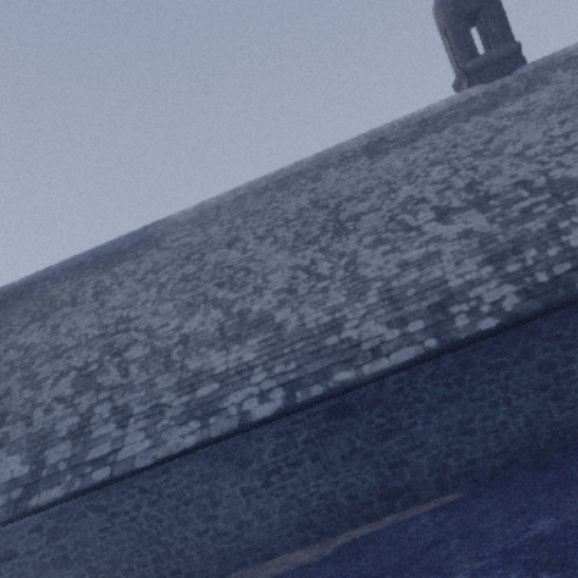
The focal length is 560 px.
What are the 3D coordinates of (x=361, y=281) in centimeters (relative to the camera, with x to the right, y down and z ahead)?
(170, -11, 1302)

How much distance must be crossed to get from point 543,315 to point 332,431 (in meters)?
4.74

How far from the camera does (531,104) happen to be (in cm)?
1613

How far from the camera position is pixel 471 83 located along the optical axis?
17.5 metres

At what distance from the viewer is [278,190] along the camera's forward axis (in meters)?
17.6

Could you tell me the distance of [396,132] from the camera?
57.3 ft

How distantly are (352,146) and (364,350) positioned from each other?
8.31 m

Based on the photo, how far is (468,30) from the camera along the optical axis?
17.6 meters

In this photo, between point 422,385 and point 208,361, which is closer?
point 422,385

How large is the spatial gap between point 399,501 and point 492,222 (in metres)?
6.63

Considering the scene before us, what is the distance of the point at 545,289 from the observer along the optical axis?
10877mm

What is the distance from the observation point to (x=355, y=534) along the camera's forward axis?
10.7m

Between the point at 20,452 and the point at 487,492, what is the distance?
10.5m

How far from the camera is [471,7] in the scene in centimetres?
1763

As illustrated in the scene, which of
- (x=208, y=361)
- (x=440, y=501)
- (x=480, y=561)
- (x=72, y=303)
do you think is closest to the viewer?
(x=480, y=561)

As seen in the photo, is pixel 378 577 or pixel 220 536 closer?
pixel 378 577

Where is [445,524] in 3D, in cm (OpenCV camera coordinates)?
(283, 425, 946)

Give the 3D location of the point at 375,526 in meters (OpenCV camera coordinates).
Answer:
(1.75, 4.80, 10.71)

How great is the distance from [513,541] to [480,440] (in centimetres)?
303

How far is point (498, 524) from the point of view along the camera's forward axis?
864 cm

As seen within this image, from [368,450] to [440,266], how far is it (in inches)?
173

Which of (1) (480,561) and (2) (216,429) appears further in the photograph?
(2) (216,429)

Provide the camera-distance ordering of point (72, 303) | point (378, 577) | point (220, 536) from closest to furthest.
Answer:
point (378, 577) < point (220, 536) < point (72, 303)
